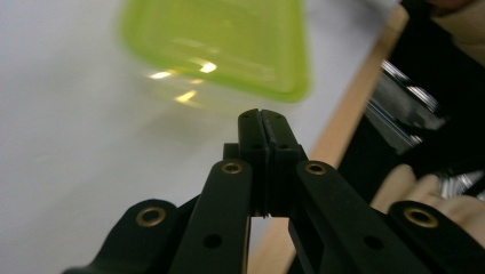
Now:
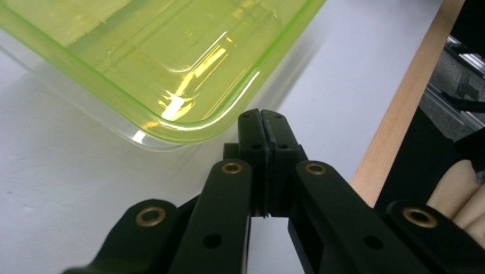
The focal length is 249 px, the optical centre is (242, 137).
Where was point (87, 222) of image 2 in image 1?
[84, 176]
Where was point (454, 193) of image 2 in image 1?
[396, 190]
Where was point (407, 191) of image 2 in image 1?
[358, 188]
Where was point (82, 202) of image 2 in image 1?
[80, 160]
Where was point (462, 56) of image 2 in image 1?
[410, 88]
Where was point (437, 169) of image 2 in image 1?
[383, 171]
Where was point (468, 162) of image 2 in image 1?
[408, 167]
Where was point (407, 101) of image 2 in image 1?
[351, 106]
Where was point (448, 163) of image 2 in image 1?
[391, 167]
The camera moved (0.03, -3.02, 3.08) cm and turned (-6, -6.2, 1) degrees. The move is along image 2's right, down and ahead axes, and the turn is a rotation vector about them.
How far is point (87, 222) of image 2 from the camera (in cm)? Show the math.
In image 1: (84, 176)
Lens distortion: small
Without the rotation = (84, 176) rotated by (6, 6.2, -1) degrees = (121, 150)
Shift in y = 150 - 222 = -72 px
Pixels from centre = 150 - 137 = 13 px
Depth = (focal length × move down - pixels from centre × move ahead) / shift = (249 × (-3.02) - 13 × 3.08) / (-72) = (-751.98 - 40.04) / (-72) = -792.02 / (-72) = 11.0 cm
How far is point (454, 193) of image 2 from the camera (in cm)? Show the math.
In image 1: (396, 190)
Lens distortion: small
Without the rotation = (396, 190) rotated by (6, 6.2, -1) degrees = (434, 163)
Shift in y = 163 - 193 = -30 px
Pixels from centre = 163 - 137 = 26 px
Depth = (focal length × move down - pixels from centre × move ahead) / shift = (249 × (-3.02) - 26 × 3.08) / (-30) = (-751.98 - 80.08) / (-30) = -832.06 / (-30) = 27.7 cm
